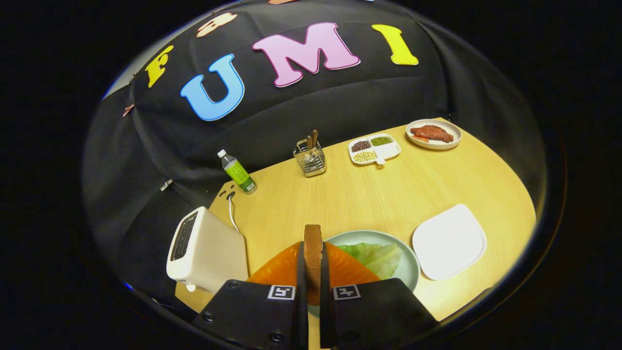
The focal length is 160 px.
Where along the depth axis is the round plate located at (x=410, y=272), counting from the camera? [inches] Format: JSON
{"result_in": 7}
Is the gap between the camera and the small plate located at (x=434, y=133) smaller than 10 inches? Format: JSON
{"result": false}
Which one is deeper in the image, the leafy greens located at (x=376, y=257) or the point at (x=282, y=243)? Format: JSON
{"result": "point at (x=282, y=243)"}
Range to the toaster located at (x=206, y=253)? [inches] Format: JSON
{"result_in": 8}
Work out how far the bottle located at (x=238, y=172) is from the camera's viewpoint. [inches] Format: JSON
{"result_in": 21}
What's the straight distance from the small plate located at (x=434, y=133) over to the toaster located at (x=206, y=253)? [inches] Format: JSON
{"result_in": 27}
